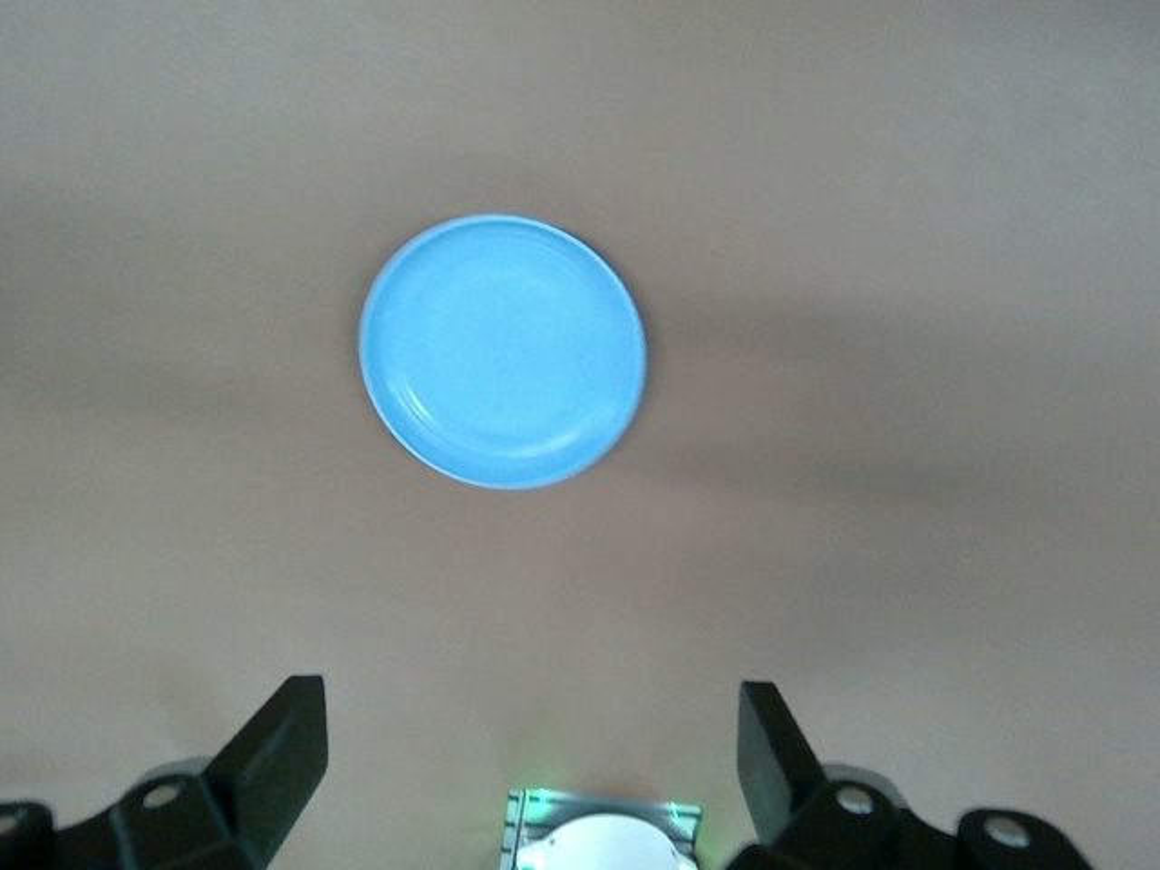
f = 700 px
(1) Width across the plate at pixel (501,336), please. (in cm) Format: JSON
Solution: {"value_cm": 20.1}
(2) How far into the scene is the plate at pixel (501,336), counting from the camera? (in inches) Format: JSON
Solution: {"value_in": 19.9}
